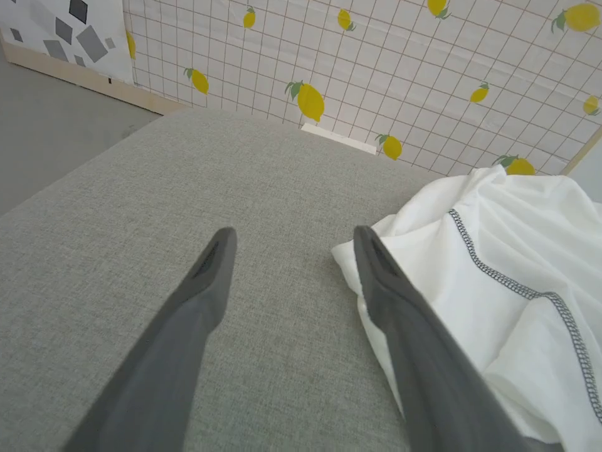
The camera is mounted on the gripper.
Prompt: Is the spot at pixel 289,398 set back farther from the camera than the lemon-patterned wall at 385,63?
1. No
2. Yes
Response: 1. No

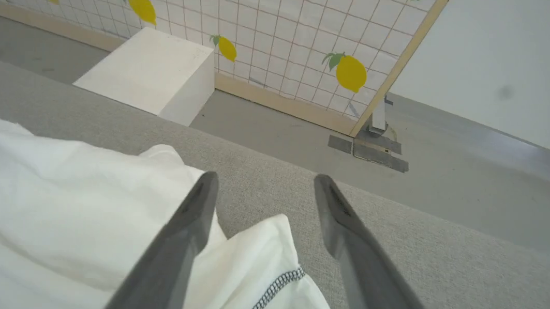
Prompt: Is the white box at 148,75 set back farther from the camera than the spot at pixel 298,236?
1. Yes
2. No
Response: 1. Yes

